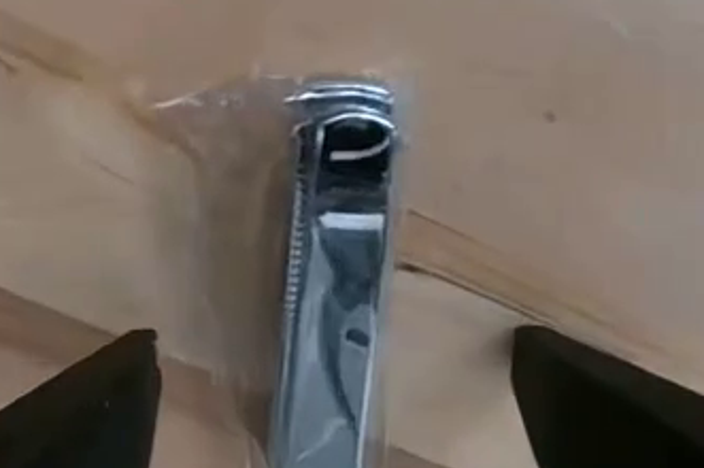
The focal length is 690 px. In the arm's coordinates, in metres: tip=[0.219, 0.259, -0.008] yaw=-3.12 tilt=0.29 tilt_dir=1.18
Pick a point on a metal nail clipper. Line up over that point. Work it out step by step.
Metal nail clipper: at (339, 266)
Where the gripper would land: (350, 352)
Error right in the picture ≈ -0.003 m
Error up in the picture ≈ 0.020 m
Picture right, in the arm's axes = (cos(yaw), sin(yaw)) = (cos(-3.12), sin(-3.12)) = (-1.000, -0.022)
Picture up, in the arm's axes = (-sin(yaw), cos(yaw)) = (0.022, -1.000)
Move = error right * picture right + error up * picture up = -0.003 * (-1.000, -0.022) + 0.020 * (0.022, -1.000) = (0.003, -0.020) m
New position = tip + move = (0.219, 0.259) + (0.003, -0.020) = (0.222, 0.239) m
Distance to move = sqrt(0.003^2 + (-0.020)^2) = 0.02022 m
Lined up before moving (within 0.02 m)? 0.02022 >= 0.02, so no
